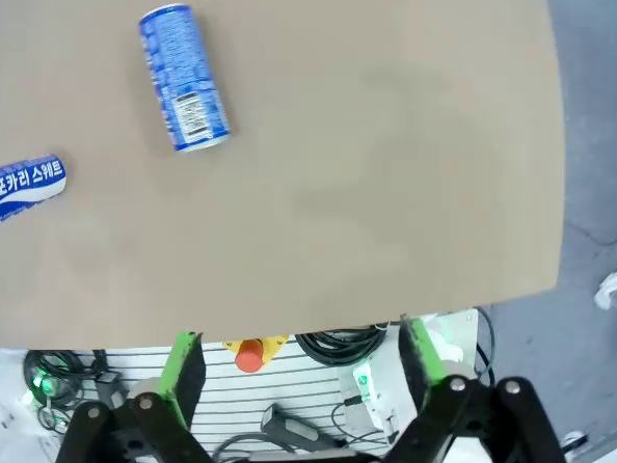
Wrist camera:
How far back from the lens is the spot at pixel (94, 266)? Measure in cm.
39.7cm

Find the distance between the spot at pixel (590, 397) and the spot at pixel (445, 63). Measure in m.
2.505m

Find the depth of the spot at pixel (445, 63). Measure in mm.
328mm

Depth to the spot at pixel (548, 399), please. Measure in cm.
170.3cm

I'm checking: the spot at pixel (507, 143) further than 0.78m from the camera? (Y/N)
N

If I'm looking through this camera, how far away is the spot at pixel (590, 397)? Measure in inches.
68.0in

